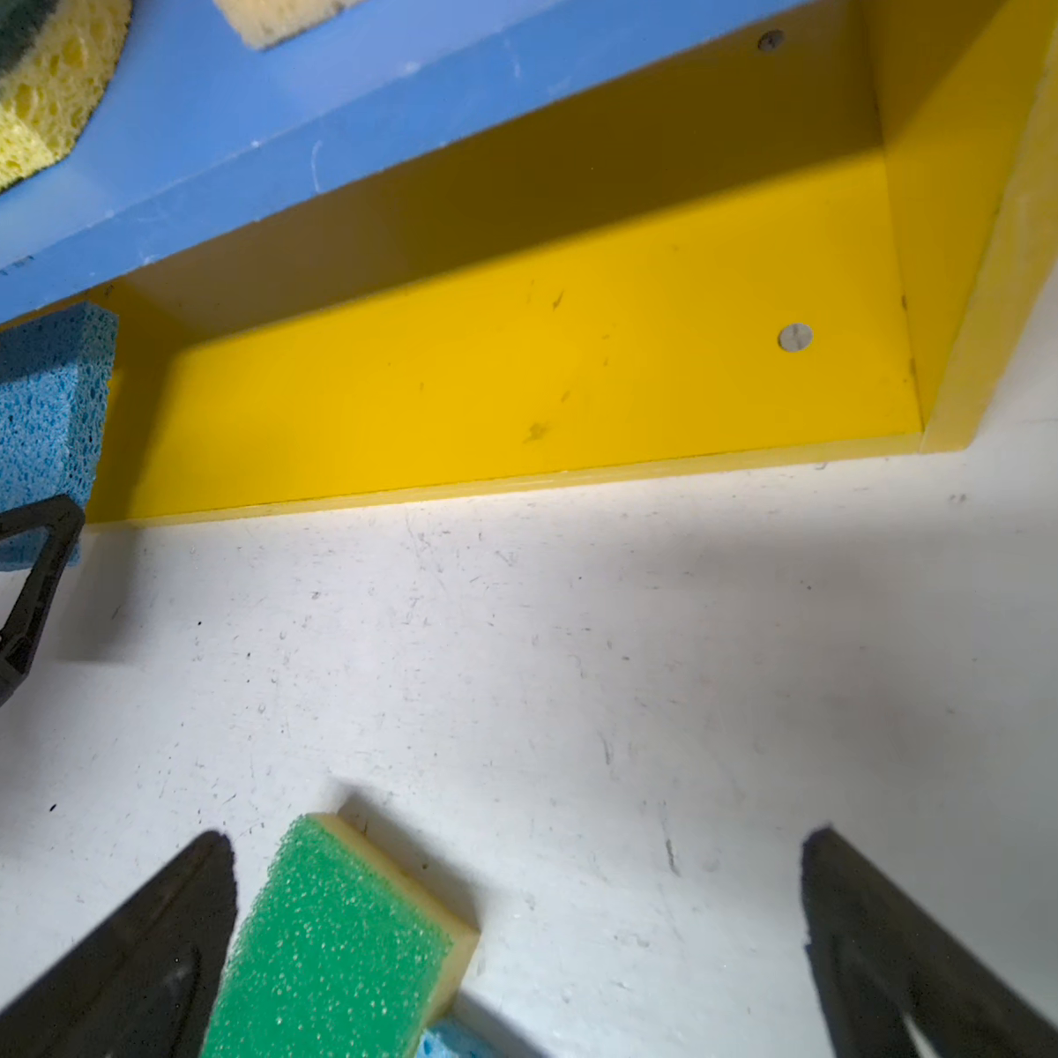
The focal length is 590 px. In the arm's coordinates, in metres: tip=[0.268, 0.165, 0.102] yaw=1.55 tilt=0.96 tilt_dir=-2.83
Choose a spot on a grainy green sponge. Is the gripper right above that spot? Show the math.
Grainy green sponge: pixel (333, 936)
Going straight down, the gripper lands at: (649, 828)
Error right in the picture ≈ -0.094 m
Error up in the picture ≈ -0.028 m
Picture right, in the arm's axes = (cos(yaw), sin(yaw)) = (cos(1.55), sin(1.55)) = (0.021, 1.000)
Picture up, in the arm's axes = (-sin(yaw), cos(yaw)) = (-1.000, 0.021)
Move = error right * picture right + error up * picture up = -0.094 * (0.021, 1.000) + (-0.028) * (-1.000, 0.021) = (0.026, -0.095) m
Target = tip + move = (0.268, 0.165) + (0.026, -0.095) = (0.294, 0.070) m
Length of the move = sqrt(0.026^2 + (-0.095)^2) = 0.098 m
Lined up (within 0.02 m)? 0.098 >= 0.02, so no
